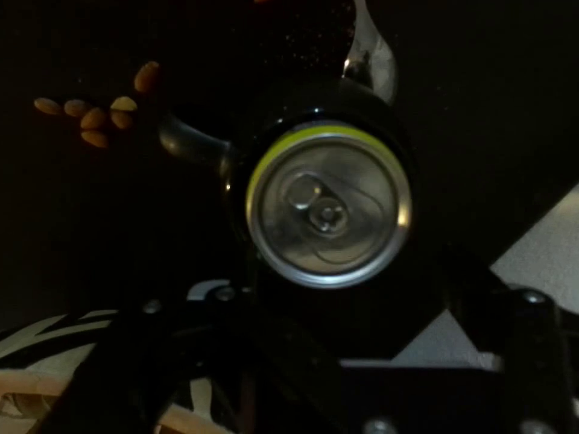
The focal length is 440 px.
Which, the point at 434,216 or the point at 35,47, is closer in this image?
the point at 35,47

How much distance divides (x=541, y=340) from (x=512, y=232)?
25.4cm

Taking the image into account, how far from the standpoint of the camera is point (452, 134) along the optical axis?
11.76 inches

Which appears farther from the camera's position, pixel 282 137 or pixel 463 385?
pixel 282 137

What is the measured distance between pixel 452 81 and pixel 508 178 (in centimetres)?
8.0

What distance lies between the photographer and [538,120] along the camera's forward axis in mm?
295

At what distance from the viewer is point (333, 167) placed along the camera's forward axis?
192mm

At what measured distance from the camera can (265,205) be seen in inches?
7.70

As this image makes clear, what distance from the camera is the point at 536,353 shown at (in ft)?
0.306

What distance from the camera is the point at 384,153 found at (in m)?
0.190

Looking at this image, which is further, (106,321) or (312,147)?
(106,321)

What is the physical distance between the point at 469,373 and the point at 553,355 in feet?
0.054

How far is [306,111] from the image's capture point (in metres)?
0.191

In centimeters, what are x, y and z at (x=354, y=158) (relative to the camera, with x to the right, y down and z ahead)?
(2.8, -2.5, 19.1)

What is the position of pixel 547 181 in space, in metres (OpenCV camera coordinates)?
(0.176, -0.025, 0.312)

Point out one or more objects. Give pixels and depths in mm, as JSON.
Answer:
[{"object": "can", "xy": [329, 208], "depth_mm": 198}]

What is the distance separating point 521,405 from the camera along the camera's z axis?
0.248 ft

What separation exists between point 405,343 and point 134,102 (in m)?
0.280
